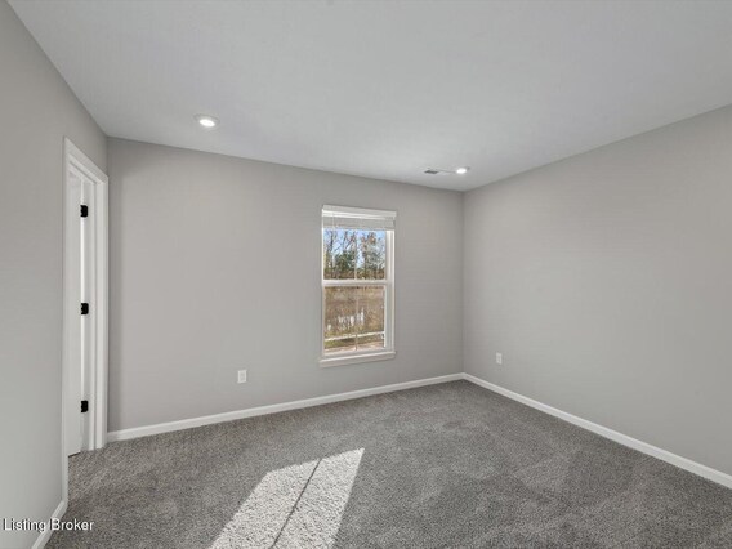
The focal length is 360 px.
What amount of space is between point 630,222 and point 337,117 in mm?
2473

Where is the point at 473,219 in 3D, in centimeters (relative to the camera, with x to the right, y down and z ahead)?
(137, -70, 453)

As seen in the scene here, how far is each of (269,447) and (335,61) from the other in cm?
274

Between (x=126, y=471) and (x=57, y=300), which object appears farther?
(x=126, y=471)

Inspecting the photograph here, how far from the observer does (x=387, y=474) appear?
2.44 m

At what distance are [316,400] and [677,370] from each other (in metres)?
3.08

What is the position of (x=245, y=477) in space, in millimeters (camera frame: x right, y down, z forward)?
(-813, 1369, 2398)

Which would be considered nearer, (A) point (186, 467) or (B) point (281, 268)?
(A) point (186, 467)

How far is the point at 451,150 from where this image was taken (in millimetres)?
3194

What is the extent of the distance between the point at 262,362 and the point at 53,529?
1789 mm

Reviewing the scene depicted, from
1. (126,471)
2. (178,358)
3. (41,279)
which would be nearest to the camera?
(41,279)

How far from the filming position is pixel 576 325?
3.31 m

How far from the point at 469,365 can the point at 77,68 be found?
458cm

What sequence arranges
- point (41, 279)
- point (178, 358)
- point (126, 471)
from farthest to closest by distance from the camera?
point (178, 358)
point (126, 471)
point (41, 279)

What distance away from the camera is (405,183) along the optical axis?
4302 mm

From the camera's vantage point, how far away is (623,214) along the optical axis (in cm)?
293

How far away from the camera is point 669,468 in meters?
2.55

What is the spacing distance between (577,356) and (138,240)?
4019 millimetres

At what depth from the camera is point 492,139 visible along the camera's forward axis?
296cm

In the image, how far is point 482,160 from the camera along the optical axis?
11.4 ft

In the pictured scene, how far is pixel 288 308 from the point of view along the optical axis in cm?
362

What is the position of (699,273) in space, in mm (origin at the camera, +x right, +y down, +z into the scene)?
(2330, -6, 2497)
